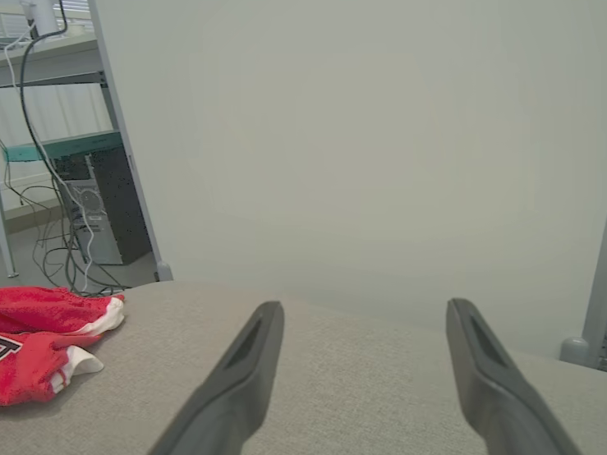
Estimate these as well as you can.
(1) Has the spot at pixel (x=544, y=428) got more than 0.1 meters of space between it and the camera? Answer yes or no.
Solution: no
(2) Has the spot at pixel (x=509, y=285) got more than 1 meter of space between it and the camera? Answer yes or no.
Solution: no
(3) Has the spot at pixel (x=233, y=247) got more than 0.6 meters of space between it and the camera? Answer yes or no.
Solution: yes
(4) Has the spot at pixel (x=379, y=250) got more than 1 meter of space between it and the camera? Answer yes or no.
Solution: no
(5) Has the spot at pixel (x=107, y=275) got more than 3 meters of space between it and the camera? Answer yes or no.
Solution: no
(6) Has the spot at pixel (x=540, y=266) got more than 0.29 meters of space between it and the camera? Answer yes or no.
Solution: yes
